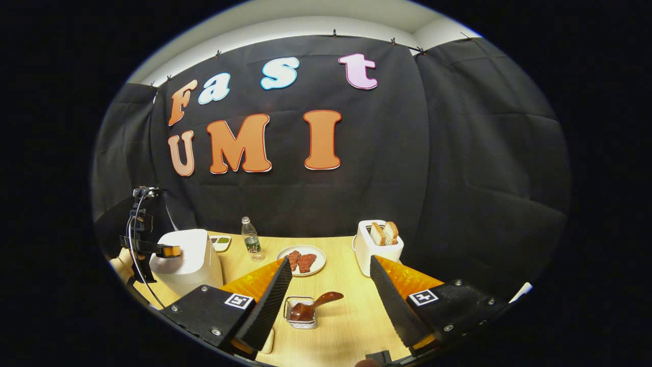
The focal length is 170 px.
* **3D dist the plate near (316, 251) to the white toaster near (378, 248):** 12.3 in
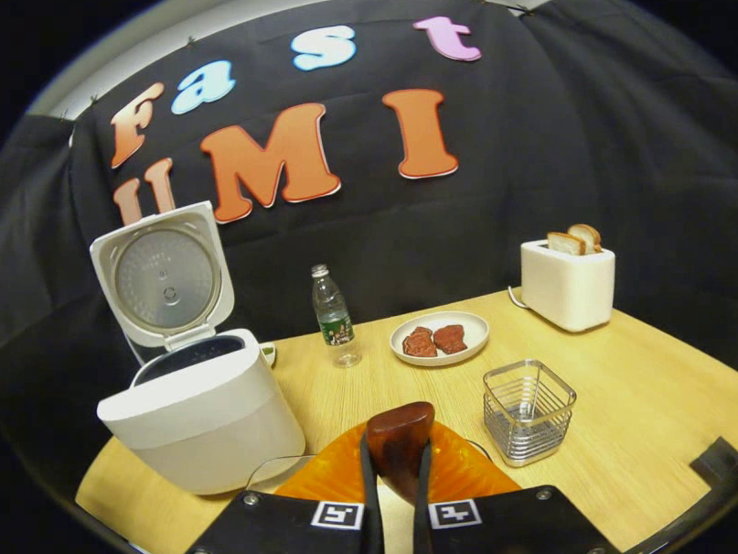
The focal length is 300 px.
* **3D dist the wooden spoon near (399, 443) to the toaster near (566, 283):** 19.2 in
